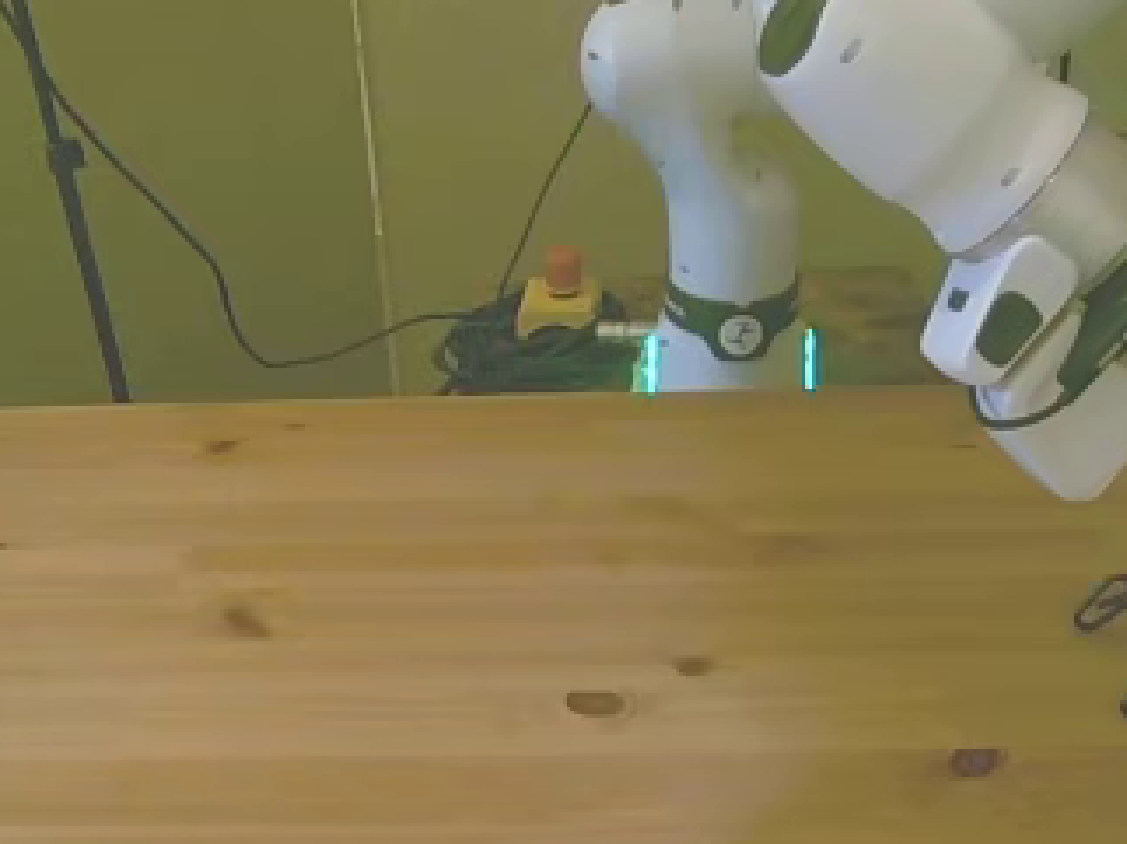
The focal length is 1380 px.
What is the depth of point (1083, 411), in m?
0.630
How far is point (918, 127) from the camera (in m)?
0.577
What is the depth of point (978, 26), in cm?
57.7
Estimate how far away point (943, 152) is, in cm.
58.1
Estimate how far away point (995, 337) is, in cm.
60.7
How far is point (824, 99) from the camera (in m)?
0.584
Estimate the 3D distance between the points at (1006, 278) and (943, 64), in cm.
9.5
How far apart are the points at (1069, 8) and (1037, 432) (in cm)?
18.4
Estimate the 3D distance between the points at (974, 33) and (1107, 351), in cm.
15.7
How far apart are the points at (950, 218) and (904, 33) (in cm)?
8.4
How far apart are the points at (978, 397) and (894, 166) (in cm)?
11.8
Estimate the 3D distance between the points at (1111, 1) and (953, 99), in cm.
9.5
